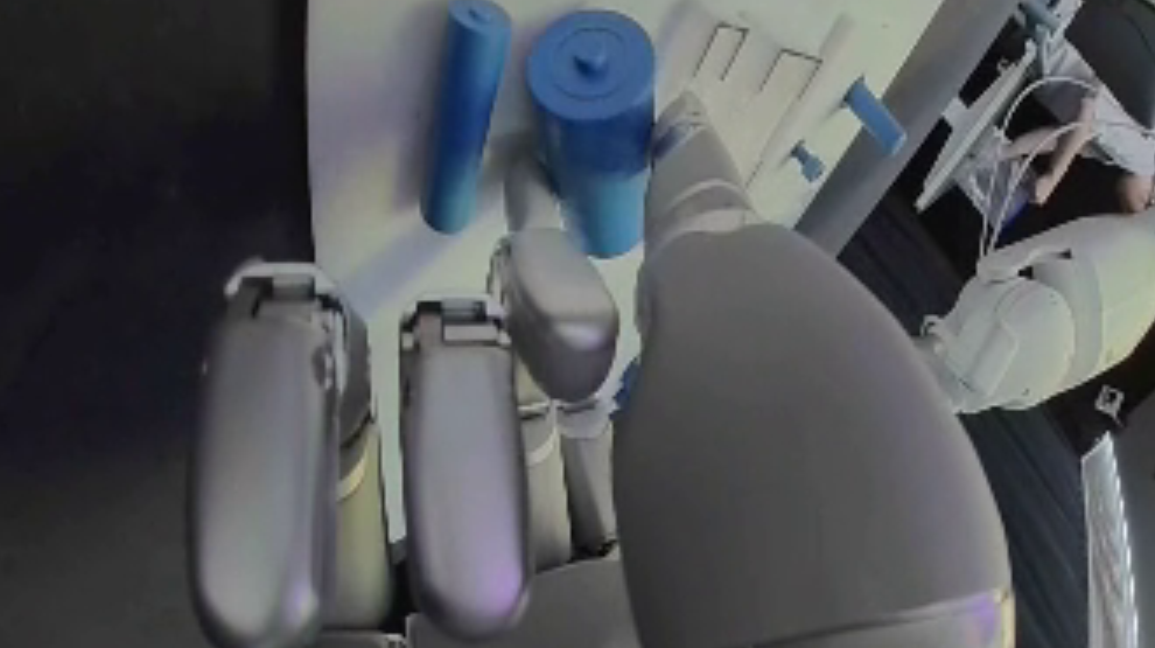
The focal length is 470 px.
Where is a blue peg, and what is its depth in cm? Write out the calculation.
Pixel: (463, 110)
Opposite edges: (443, 233), (484, 1)
Span in pixels = sqrt((484 - 443)**2 + (233 - 1)**2) = 236 px
True span ~ 4.9 cm
Depth = focal length * true span / span in pixels = 470 * 4.9 / 236 = 9.8 cm
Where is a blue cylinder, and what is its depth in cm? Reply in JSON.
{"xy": [600, 124], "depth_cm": 10.6}
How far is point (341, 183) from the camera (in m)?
0.103
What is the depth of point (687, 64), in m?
0.148
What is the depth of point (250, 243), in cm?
9.6
